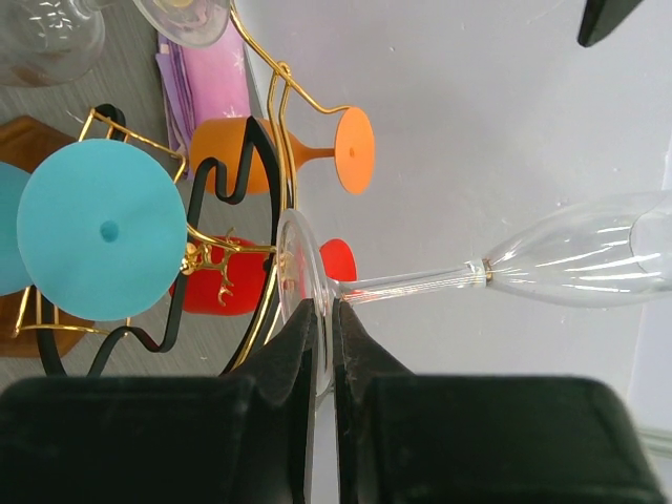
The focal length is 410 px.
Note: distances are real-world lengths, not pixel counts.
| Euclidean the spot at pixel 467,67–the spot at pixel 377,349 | 589 mm |
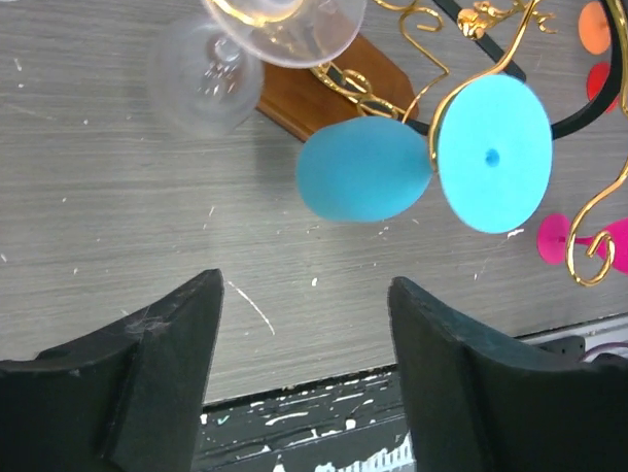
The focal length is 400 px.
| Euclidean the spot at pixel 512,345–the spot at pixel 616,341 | 756 mm |
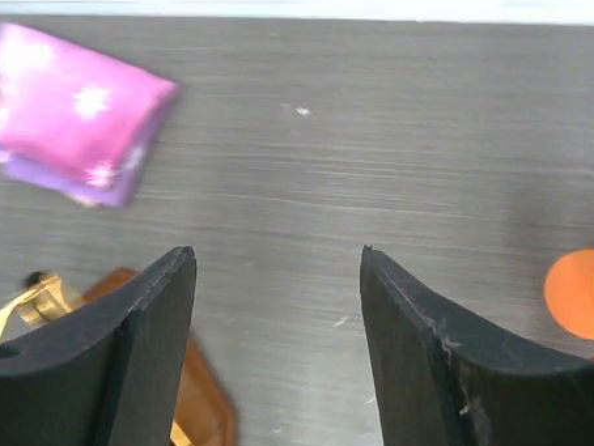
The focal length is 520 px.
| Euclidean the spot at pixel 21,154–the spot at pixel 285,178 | 288 mm |
